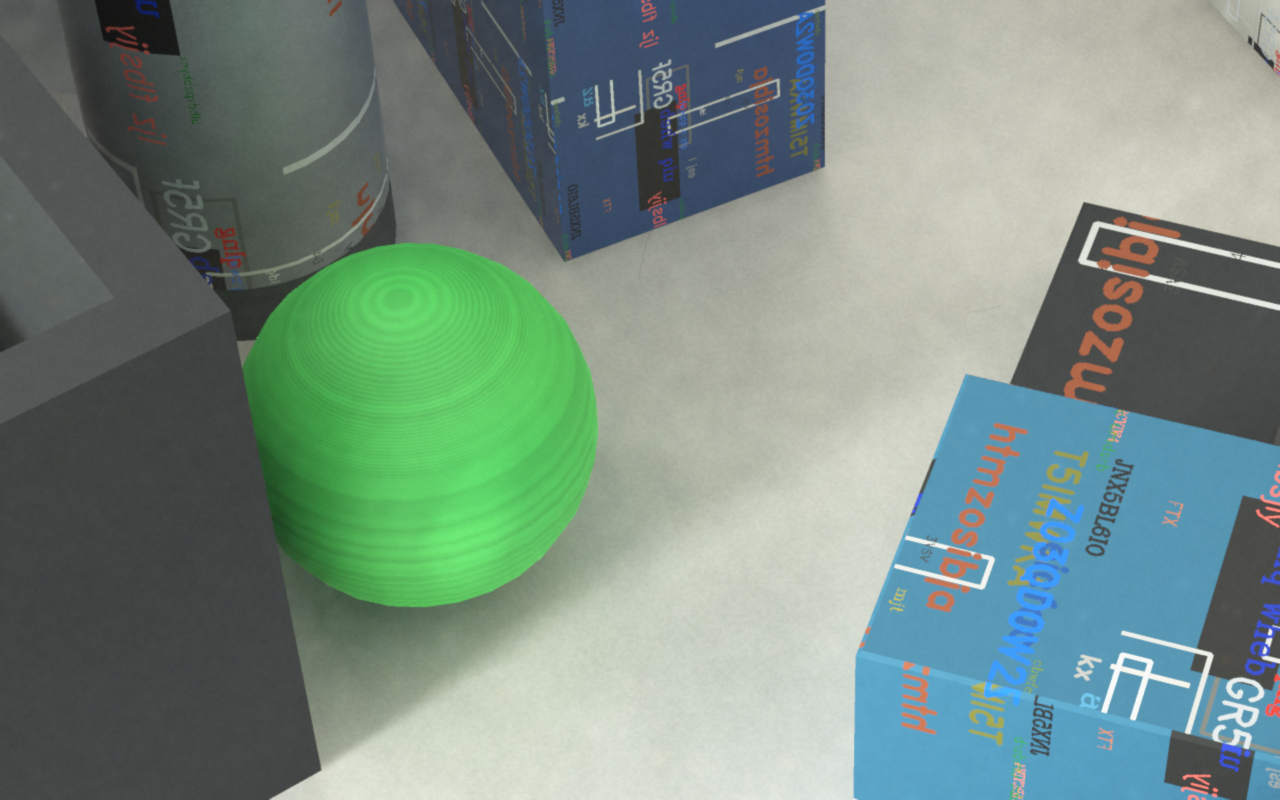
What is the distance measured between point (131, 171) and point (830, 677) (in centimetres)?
16.8

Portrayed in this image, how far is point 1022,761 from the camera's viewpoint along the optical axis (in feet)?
1.634

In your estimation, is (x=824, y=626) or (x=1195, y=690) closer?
(x=1195, y=690)

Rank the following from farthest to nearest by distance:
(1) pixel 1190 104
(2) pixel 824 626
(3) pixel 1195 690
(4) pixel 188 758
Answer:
(1) pixel 1190 104, (2) pixel 824 626, (4) pixel 188 758, (3) pixel 1195 690

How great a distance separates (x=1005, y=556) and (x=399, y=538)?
0.369ft

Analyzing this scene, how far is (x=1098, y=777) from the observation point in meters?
0.494

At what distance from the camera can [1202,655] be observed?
1.606ft

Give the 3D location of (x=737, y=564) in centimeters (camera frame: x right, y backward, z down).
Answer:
(1.8, -60.0, 3.1)

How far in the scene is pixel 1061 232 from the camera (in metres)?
0.655

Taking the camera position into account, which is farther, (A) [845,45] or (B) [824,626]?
(A) [845,45]

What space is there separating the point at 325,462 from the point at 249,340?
0.098 meters

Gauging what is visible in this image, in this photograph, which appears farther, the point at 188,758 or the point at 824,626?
the point at 824,626

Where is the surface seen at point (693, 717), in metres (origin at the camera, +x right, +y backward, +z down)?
(0.010, -0.576, 0.058)

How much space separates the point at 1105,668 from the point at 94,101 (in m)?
0.235

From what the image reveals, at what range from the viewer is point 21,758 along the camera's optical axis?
0.520 meters

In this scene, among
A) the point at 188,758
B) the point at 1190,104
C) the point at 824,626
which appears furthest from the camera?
the point at 1190,104

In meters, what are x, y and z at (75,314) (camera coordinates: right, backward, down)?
(-0.092, -0.514, -0.014)

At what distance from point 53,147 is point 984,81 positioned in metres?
0.247

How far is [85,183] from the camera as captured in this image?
0.503 metres

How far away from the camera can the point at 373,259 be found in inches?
22.39

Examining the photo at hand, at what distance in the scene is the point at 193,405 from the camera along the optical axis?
0.491m

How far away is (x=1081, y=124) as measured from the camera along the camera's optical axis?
0.677 metres

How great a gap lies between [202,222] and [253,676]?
0.114 metres
